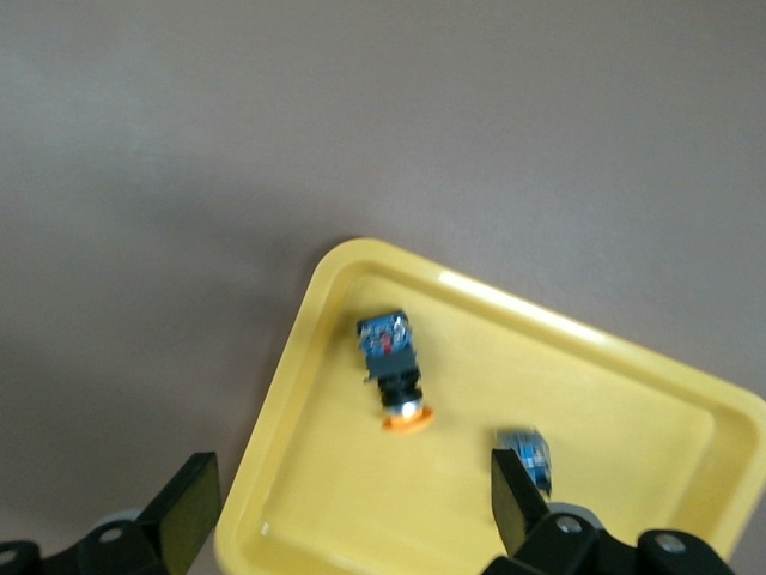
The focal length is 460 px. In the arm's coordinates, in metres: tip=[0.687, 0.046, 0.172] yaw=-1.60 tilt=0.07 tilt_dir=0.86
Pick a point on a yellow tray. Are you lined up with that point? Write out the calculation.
Yellow tray: at (658, 446)
Going straight down, the gripper lands at: (378, 363)
Offset right in the image: about 0.201 m
Offset up in the image: about -0.069 m
Image right, in the arm's axes = (cos(yaw), sin(yaw)) = (cos(-1.60), sin(-1.60)) = (-0.029, -1.000)
Image up, in the arm's axes = (-sin(yaw), cos(yaw)) = (1.000, -0.029)
Move = offset right * image right + offset up * image up = 0.201 * (-0.029, -1.000) + (-0.069) * (1.000, -0.029) = (-0.075, -0.199) m
New position = tip + move = (0.687, 0.046) + (-0.075, -0.199) = (0.612, -0.153) m
Length of the move = sqrt((-0.075)^2 + (-0.199)^2) = 0.213 m
Lined up (within 0.02 m)? 0.213 >= 0.02, so no
